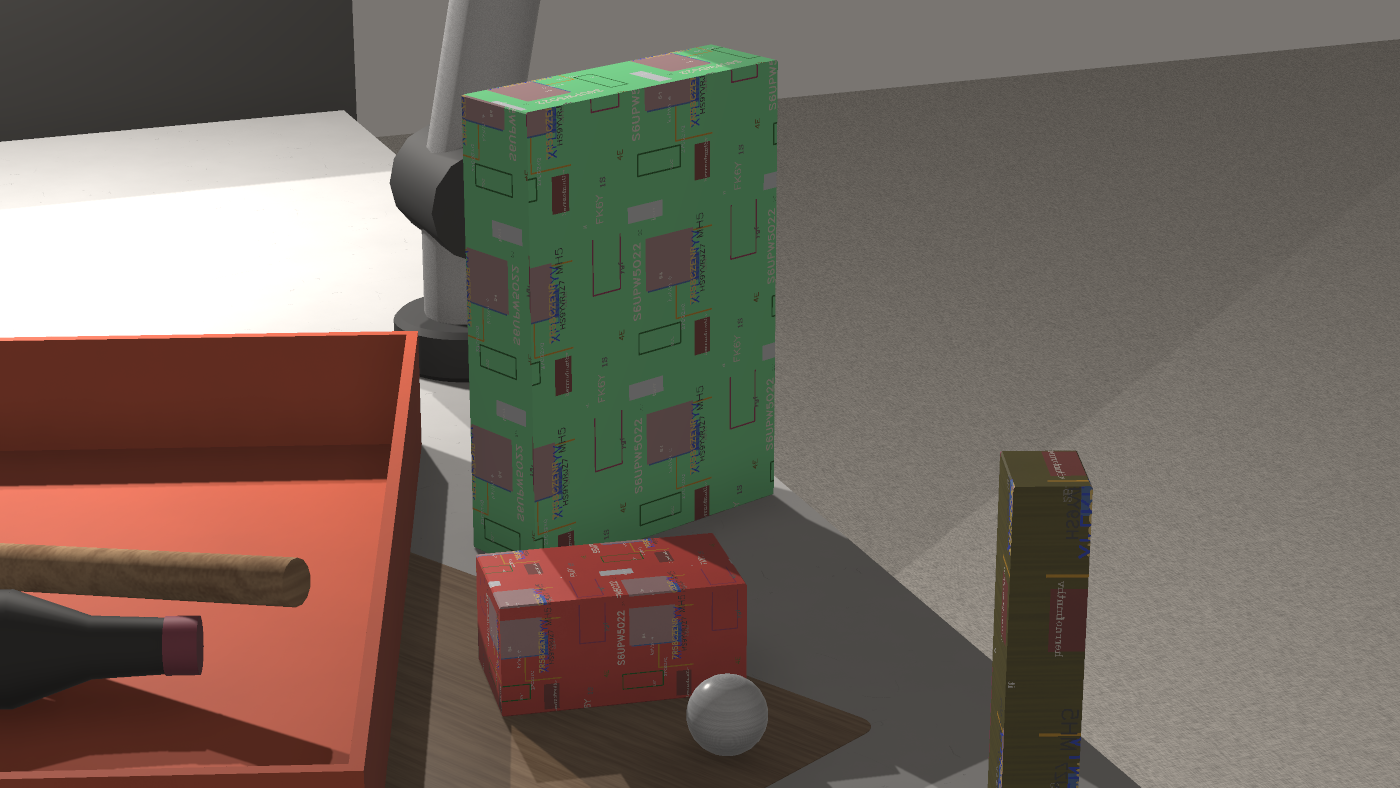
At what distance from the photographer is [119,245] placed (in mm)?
2245

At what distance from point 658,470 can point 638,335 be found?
0.086m

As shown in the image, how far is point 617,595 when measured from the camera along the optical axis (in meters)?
1.457

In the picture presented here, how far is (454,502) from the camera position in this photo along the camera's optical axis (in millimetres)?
1740

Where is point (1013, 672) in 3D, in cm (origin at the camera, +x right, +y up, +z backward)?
(13.4, -11.9, -124.7)

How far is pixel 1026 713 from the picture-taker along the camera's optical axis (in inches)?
49.34

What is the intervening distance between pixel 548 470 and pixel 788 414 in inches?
115.84

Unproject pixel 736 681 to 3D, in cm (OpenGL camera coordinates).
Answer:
(1.8, -13.9, -141.0)

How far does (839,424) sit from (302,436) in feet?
8.960

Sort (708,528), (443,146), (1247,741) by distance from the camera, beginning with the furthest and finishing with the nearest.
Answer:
(1247,741) > (443,146) > (708,528)

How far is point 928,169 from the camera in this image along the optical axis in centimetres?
593.8

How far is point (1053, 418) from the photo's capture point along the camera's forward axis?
178.65 inches

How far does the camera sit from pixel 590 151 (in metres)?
1.583

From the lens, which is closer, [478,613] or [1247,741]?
[478,613]

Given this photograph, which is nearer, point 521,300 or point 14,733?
point 14,733

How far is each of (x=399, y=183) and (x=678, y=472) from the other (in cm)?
37.2

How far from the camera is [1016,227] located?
554.0cm

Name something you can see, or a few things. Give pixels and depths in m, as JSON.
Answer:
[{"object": "ball", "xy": [727, 714], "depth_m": 1.400}]
